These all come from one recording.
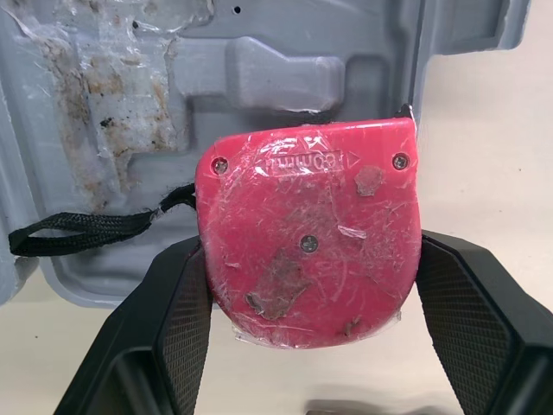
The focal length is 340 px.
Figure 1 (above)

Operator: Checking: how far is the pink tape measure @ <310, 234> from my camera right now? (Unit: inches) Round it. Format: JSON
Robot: {"answer_in": 3}
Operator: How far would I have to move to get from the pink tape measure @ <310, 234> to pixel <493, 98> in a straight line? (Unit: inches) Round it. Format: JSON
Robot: {"answer_in": 4}
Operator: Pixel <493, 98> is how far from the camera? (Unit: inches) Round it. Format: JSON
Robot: {"answer_in": 5}
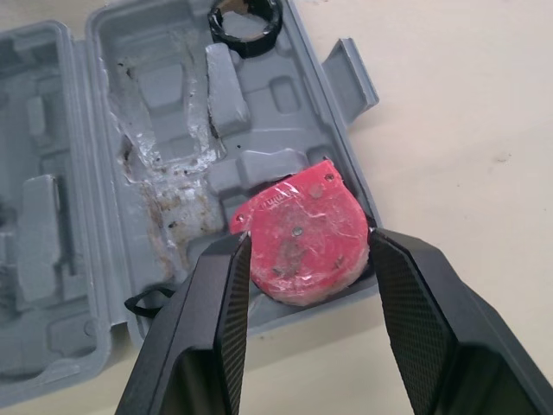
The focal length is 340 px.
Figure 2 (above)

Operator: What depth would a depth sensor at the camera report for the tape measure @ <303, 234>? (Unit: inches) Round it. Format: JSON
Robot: {"answer_in": 6}
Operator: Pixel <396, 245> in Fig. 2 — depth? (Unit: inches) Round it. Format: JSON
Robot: {"answer_in": 3}
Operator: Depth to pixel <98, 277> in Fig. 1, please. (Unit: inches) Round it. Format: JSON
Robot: {"answer_in": 5}
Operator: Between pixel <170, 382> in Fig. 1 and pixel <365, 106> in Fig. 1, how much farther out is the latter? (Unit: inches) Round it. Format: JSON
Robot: {"answer_in": 2}
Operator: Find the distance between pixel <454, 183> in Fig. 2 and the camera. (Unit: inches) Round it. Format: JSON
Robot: {"answer_in": 7}
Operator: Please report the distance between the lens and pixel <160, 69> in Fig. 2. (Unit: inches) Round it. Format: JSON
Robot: {"answer_in": 8}
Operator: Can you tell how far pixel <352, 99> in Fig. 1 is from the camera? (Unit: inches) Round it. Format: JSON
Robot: {"answer_in": 4}
